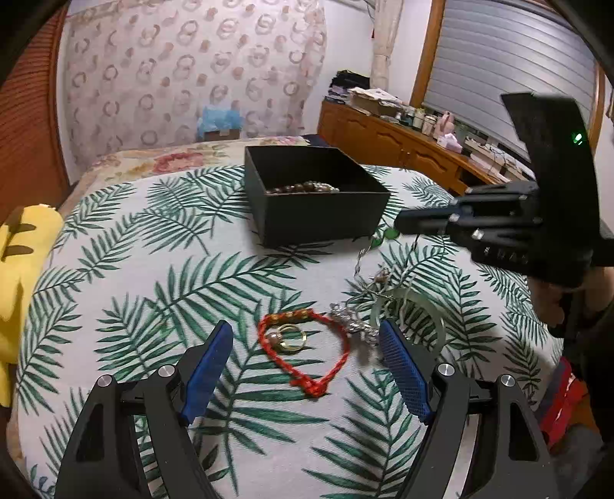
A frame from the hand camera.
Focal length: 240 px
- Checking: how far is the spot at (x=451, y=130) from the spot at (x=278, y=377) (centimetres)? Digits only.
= 180.6
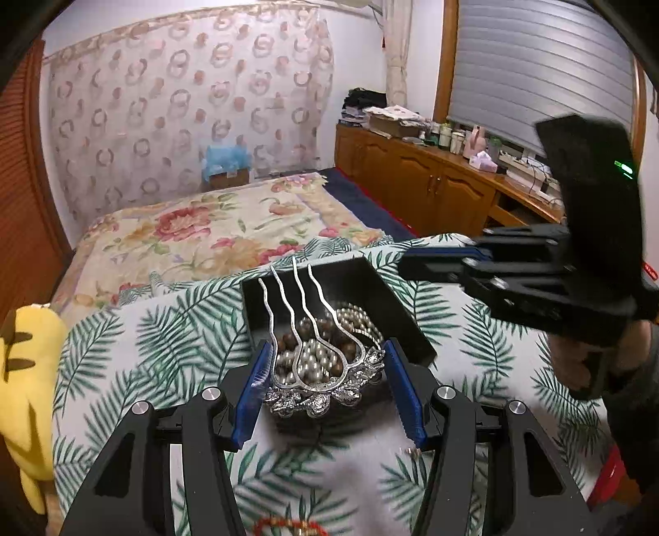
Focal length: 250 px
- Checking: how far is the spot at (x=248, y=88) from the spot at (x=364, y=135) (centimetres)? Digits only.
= 97.7
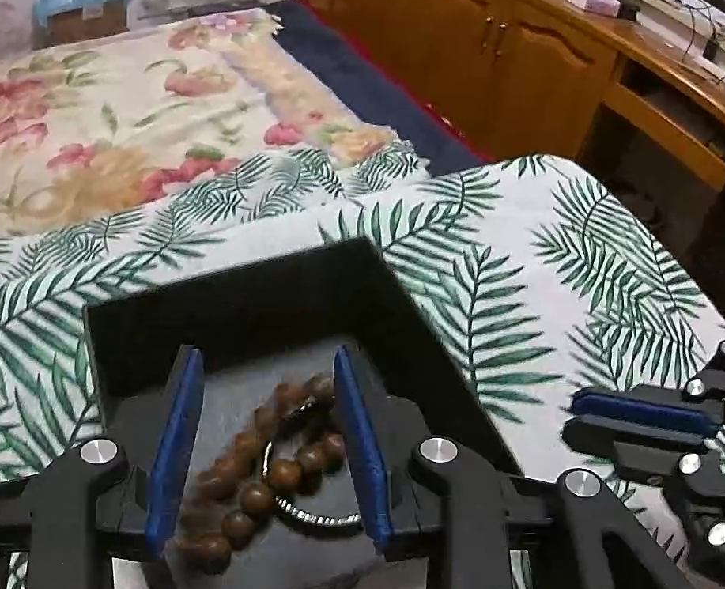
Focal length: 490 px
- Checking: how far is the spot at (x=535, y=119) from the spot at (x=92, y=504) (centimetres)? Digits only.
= 145.6
